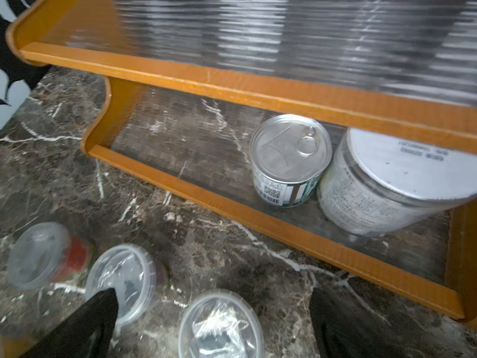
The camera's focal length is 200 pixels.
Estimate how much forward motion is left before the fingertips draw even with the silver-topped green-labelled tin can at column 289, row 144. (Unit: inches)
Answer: 5.1 inches
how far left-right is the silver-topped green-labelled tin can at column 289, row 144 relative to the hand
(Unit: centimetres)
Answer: 7.6 centimetres right
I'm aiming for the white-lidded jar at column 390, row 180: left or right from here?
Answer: Right
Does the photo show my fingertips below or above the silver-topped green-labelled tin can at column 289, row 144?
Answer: Below
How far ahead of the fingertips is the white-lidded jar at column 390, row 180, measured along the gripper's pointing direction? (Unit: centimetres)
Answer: 5.2 centimetres
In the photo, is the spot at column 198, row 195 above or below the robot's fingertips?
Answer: Above
